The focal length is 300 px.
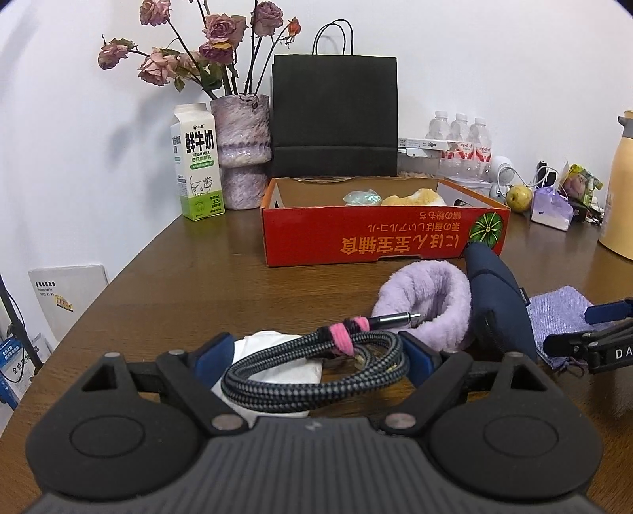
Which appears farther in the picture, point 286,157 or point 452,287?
point 286,157

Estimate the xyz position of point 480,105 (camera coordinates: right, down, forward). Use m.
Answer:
(0.455, -0.436, 0.635)

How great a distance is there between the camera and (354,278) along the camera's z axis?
0.323m

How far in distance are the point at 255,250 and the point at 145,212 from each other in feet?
1.609

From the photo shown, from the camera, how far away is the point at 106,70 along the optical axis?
0.512m

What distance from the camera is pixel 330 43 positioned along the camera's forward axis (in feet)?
1.841

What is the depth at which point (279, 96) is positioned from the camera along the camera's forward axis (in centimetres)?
51.7

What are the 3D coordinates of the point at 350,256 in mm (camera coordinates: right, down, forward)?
(42, -9, 347)

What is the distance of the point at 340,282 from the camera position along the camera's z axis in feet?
1.037

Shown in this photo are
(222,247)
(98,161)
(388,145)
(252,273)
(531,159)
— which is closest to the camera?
(252,273)

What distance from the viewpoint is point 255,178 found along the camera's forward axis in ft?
1.926

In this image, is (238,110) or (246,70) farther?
(246,70)

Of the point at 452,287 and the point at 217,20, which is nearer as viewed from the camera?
the point at 452,287

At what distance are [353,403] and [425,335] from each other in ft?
0.204

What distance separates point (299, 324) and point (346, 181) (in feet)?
1.155

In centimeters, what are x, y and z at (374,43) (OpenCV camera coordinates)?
(14.6, -53.8, 56.3)

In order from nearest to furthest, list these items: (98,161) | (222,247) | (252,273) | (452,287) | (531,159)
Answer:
1. (452,287)
2. (252,273)
3. (222,247)
4. (98,161)
5. (531,159)

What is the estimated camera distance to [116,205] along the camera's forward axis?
2.216 ft

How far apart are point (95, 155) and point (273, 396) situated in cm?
84.9

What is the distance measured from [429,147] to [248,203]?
1.319 feet

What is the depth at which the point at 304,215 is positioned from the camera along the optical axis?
1.046ft

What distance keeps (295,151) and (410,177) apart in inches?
9.16

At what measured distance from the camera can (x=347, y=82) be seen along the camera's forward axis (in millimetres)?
512
